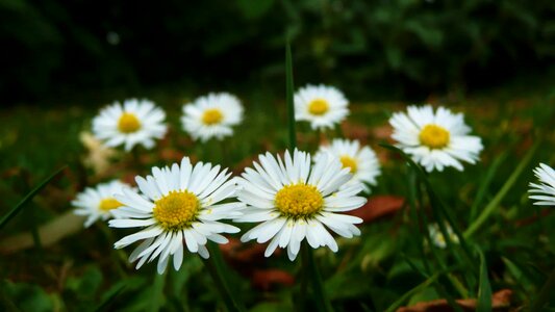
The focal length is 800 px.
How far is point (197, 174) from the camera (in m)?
0.146
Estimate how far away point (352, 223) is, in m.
0.137
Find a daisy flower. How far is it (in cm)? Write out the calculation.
Position in the image: (177, 212)
Opposite edges: (115, 243), (234, 184)
Size in the image = √((234 − 115)² + (243 − 184)²) = 133 px
True size ≈ 2.4 cm
Distance = focal length × true size ÷ size in the image = 800 × 2.4 ÷ 133 = 14.4 cm
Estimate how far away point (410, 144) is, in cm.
17.9
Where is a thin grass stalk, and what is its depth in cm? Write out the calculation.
Position in the image: (501, 193)
Opposite edges: (467, 237), (538, 141)
Size in the image = √((538 − 467)² + (237 − 141)²) = 119 px
True size ≈ 2.7 cm
Distance = focal length × true size ÷ size in the image = 800 × 2.7 ÷ 119 = 18.2 cm
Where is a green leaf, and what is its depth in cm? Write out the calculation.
Position in the image: (289, 97)
Opposite edges: (287, 39), (292, 152)
Size in the image = √((292 − 287)² + (152 − 39)²) = 113 px
True size ≈ 2.2 cm
Distance = focal length × true size ÷ size in the image = 800 × 2.2 ÷ 113 = 15.6 cm
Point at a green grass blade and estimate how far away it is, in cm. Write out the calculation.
Position in the image: (437, 208)
Opposite edges: (386, 144), (475, 268)
Size in the image = √((475 − 386)² + (268 − 144)²) = 153 px
True size ≈ 3.0 cm
Distance = focal length × true size ÷ size in the image = 800 × 3.0 ÷ 153 = 15.7 cm
